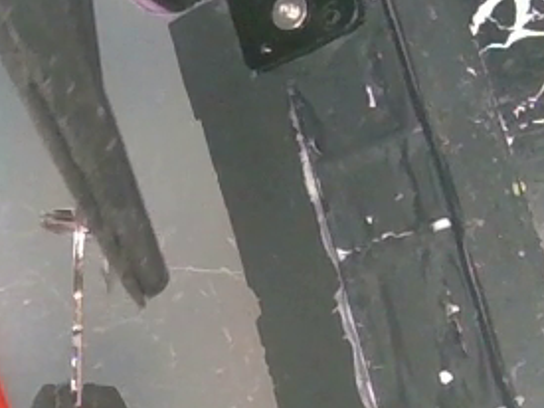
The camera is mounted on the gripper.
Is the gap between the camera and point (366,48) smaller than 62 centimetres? yes
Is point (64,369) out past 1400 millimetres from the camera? no
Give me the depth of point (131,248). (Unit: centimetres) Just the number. 10.9
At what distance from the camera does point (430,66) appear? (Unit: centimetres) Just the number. 46.9
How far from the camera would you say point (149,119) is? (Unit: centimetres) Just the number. 54.4
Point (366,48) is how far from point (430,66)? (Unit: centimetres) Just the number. 3.6
